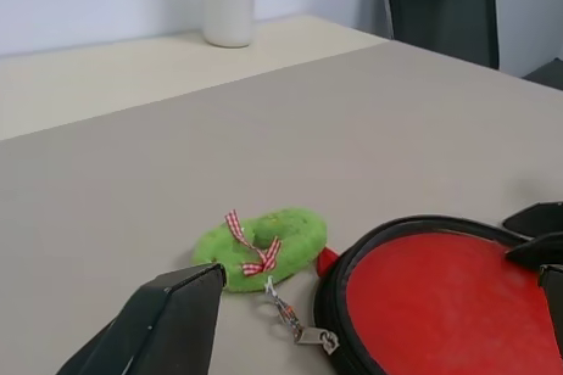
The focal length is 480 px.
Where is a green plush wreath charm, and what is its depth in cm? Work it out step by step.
Pixel: (300, 228)
Edges: (192, 255), (325, 246)
Apparent size = sqrt((325 - 192)**2 + (255 - 246)**2) = 133 px
Real size ~ 7.7 cm
Distance from the camera = focal length * real size / apparent size = 480 * 7.7 / 133 = 27.8 cm
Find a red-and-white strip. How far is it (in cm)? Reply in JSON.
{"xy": [251, 268], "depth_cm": 26.5}
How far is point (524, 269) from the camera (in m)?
0.303
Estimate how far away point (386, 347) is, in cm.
23.7
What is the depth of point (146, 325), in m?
0.068
